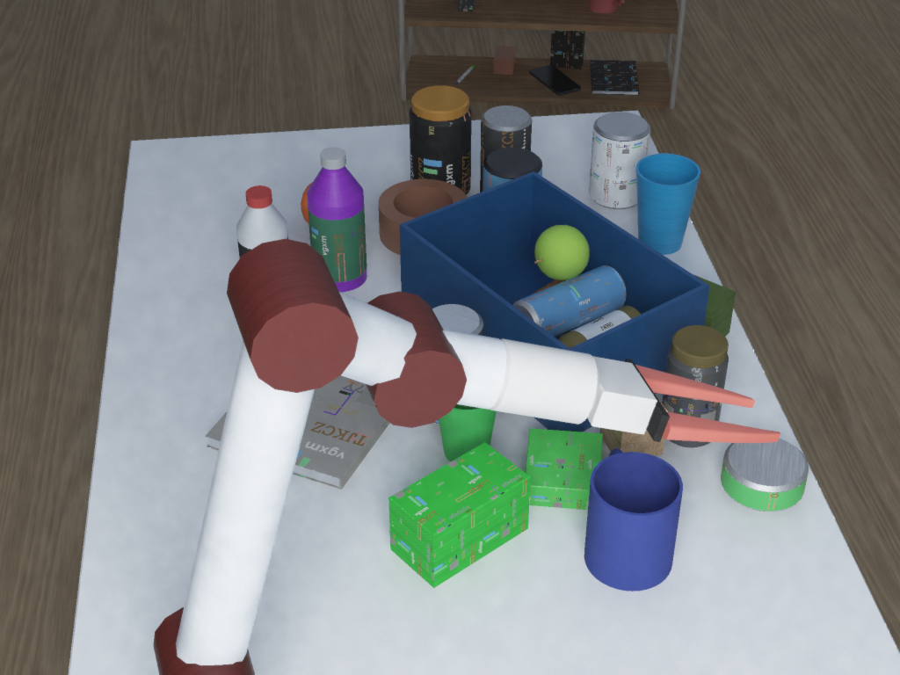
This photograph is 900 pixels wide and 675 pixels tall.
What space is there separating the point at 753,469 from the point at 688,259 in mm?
428

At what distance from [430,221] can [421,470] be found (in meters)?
0.325

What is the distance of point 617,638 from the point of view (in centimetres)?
127.4

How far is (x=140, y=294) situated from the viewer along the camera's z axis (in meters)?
1.701

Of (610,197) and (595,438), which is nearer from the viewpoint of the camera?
(595,438)

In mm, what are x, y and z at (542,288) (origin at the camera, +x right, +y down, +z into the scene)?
(107, -56, 1613)

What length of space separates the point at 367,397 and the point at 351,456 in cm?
9.6

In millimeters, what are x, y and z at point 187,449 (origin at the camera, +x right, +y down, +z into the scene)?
(-278, 119, 1478)

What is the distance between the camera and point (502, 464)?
1.355 metres

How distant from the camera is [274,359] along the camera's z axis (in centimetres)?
88.1

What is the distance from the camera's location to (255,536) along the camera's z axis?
38.67 inches

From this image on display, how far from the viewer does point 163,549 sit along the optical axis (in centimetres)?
136.3

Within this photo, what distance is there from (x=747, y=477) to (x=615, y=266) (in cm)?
33.9

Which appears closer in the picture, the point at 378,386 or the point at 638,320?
the point at 378,386

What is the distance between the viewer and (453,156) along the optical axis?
1.821 metres

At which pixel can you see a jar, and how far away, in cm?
(441,136), 179.9 cm

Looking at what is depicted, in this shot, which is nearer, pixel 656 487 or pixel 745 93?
pixel 656 487

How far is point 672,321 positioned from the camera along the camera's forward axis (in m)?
1.500
